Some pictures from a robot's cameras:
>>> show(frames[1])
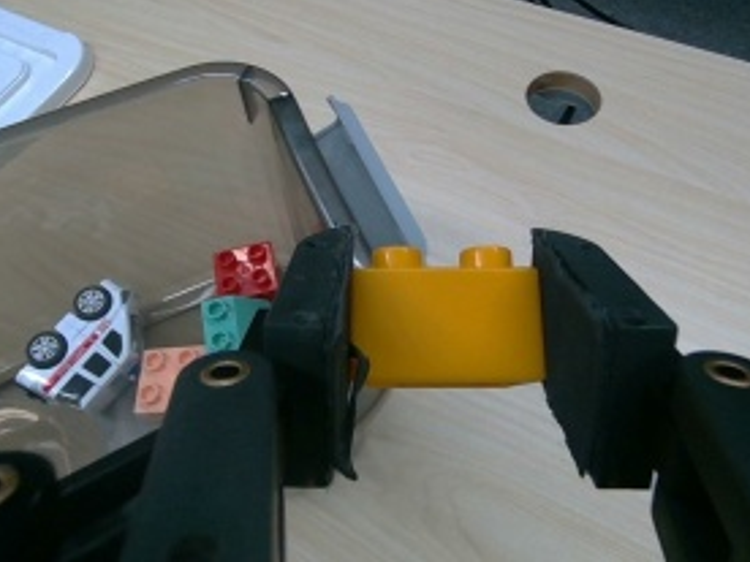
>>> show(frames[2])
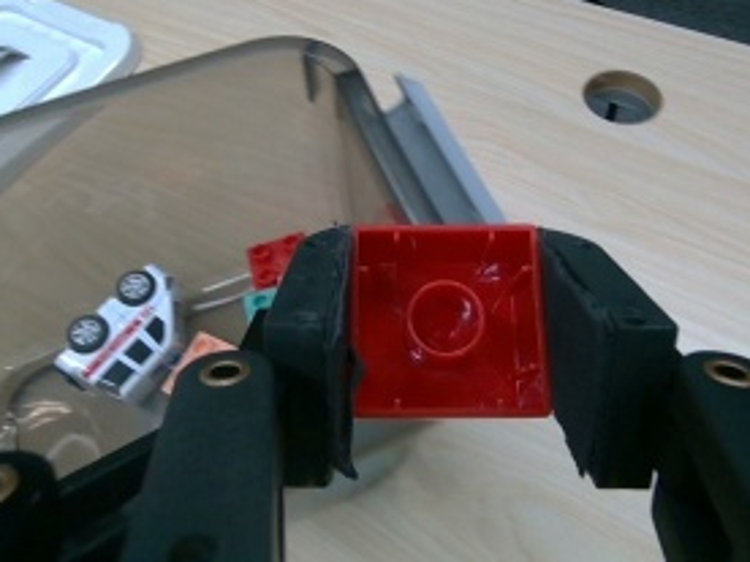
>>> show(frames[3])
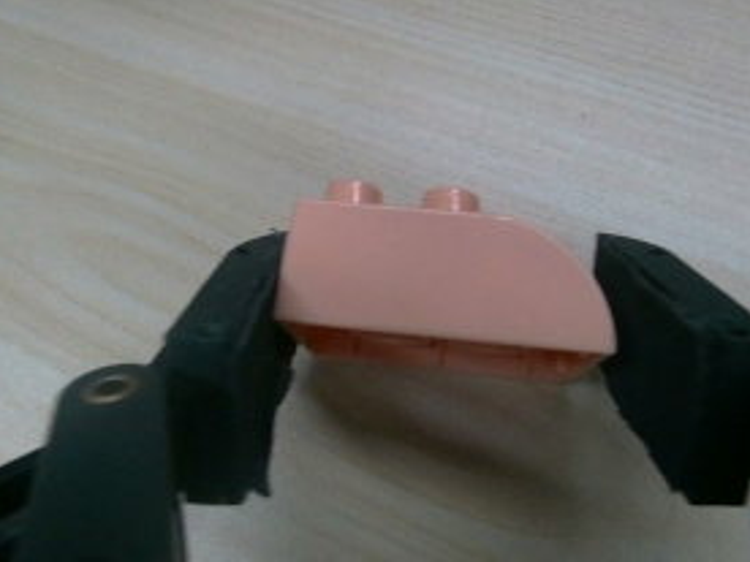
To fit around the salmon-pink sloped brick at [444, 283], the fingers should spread 4 cm.
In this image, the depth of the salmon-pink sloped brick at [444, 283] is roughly 8 cm.
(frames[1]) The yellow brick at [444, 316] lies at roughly 9 cm from the camera.
